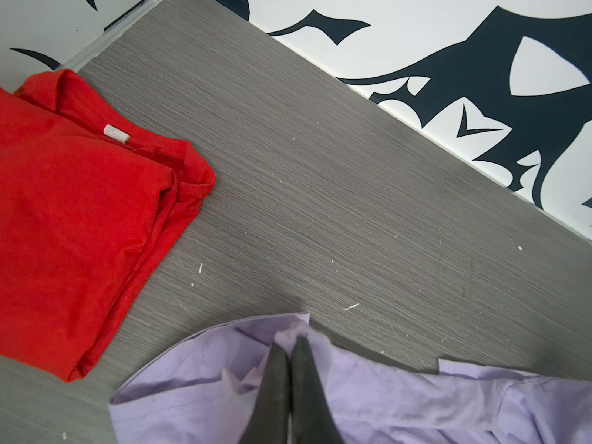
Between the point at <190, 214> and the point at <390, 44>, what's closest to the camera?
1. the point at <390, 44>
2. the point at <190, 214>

2. the point at <190, 214>

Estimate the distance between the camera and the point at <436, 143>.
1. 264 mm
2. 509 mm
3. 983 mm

2. 509 mm

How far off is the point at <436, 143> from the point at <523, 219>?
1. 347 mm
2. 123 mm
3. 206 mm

3. 206 mm

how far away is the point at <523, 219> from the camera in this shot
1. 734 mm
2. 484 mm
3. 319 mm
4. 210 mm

2. 484 mm

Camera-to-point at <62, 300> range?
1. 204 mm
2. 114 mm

1. 204 mm

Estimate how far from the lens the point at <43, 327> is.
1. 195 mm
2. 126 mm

1. 195 mm

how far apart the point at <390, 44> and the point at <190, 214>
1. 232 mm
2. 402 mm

2. 402 mm

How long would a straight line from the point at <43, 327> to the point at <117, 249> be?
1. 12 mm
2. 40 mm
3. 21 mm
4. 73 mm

4. 73 mm

